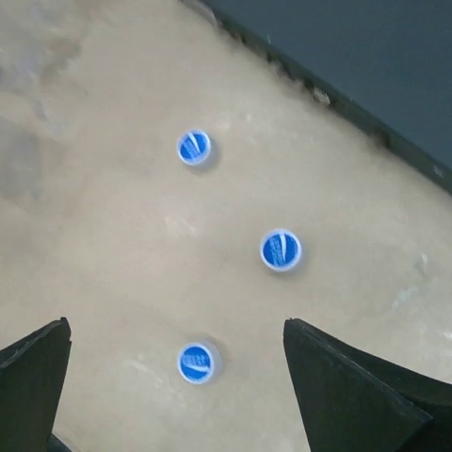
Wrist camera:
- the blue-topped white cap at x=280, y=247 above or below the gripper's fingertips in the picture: above
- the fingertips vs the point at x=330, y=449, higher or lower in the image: higher
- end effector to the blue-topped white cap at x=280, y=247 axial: 12.1cm
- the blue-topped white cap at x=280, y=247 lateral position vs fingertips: right: 7.2cm
